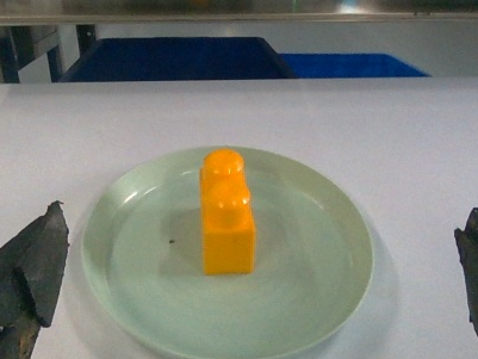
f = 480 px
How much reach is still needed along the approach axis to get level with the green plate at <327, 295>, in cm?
11.5 centimetres
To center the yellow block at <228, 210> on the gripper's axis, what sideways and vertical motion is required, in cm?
left: 0.1 centimetres, down: 10.9 centimetres
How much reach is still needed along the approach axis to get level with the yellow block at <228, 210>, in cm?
13.6 centimetres
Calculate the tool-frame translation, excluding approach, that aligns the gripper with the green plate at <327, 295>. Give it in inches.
right: 2.2 inches, down: 6.1 inches
